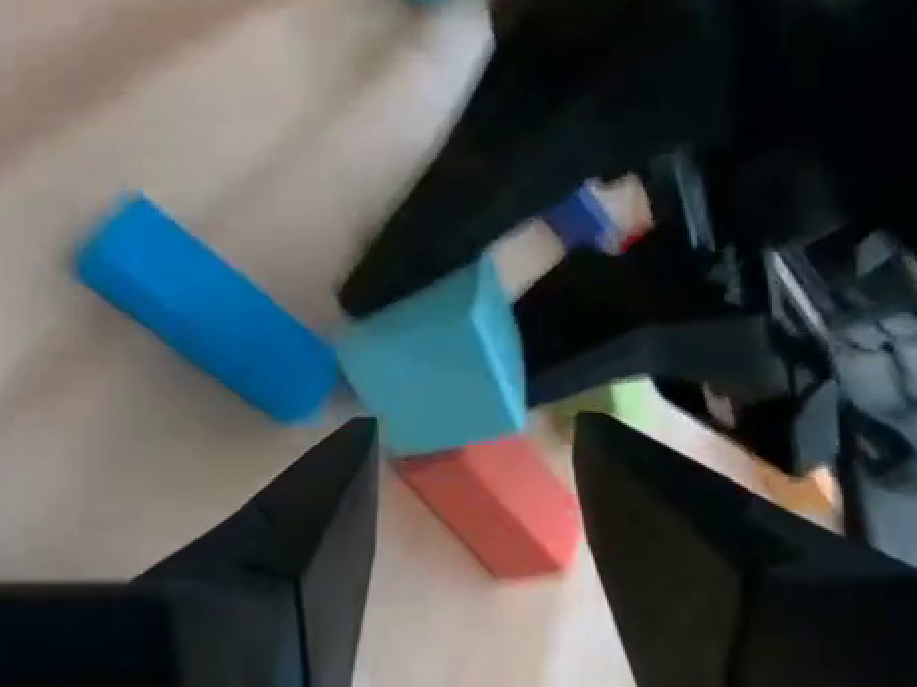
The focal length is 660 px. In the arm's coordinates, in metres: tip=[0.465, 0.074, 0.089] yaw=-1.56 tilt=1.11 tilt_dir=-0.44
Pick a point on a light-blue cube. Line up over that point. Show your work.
Light-blue cube: pixel (430, 355)
Where the gripper would land: (204, 548)
Offset right in the image: about -0.004 m
Offset up in the image: about 0.018 m
Image right, in the arm's axes = (cos(yaw), sin(yaw)) = (cos(-1.56), sin(-1.56)) = (0.011, -1.000)
Image up, in the arm's axes = (-sin(yaw), cos(yaw)) = (1.000, 0.011)
Move = offset right * image right + offset up * image up = -0.004 * (0.011, -1.000) + 0.018 * (1.000, 0.011) = (0.018, 0.004) m
Goal = tip + move = (0.465, 0.074) + (0.018, 0.004) = (0.483, 0.078) m
Length of the move = sqrt(0.018^2 + 0.004^2) = 0.018 m
Lined up already (within 0.02 m)? 0.018 < 0.02, so yes
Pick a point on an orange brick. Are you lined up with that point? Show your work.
Orange brick: pixel (488, 484)
Where the gripper would land: (204, 548)
Offset right in the image: about 0.078 m
Offset up in the image: about 0.028 m
Image right, in the arm's axes = (cos(yaw), sin(yaw)) = (cos(-1.56), sin(-1.56)) = (0.011, -1.000)
Image up, in the arm's axes = (-sin(yaw), cos(yaw)) = (1.000, 0.011)
Move = offset right * image right + offset up * image up = 0.078 * (0.011, -1.000) + 0.028 * (1.000, 0.011) = (0.029, -0.078) m
Goal = tip + move = (0.465, 0.074) + (0.029, -0.078) = (0.494, -0.004) m
Length of the move = sqrt(0.029^2 + (-0.078)^2) = 0.083 m
Lined up (within 0.02 m)? 0.083 >= 0.02, so no
